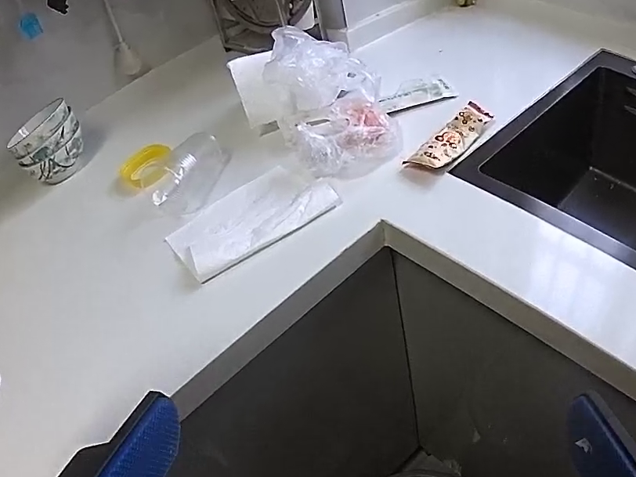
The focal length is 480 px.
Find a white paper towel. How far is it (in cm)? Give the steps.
Location: (272, 206)
Edge pixels: (180, 258), (317, 180)
Size in the image = √((317 - 180)² + (258 - 180)²) = 158 px
Physical size ≈ 16.9 cm
Distance = focal length × physical size / size in the image = 480 × 16.9 / 158 = 51.3 cm
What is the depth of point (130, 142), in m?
0.663
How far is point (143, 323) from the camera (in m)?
0.424
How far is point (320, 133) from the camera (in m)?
0.507
